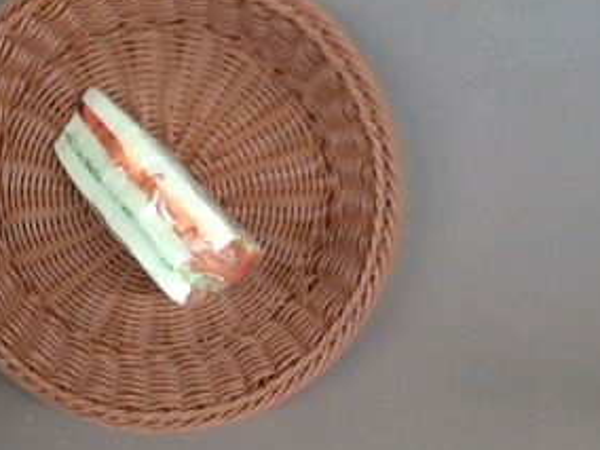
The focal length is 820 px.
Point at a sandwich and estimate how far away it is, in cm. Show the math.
Location: (155, 199)
Endpoints: (112, 232), (182, 165)
Size in pixels = √((182 − 112)² + (232 − 165)²) = 97 px
Actual size ≈ 5.5 cm
Distance = focal length × actual size / size in pixels = 820 × 5.5 / 97 = 46.5 cm
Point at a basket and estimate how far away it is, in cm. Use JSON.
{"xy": [32, 317], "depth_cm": 55.4}
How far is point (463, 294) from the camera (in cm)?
57.5
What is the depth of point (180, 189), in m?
0.448
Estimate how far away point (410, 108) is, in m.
0.536
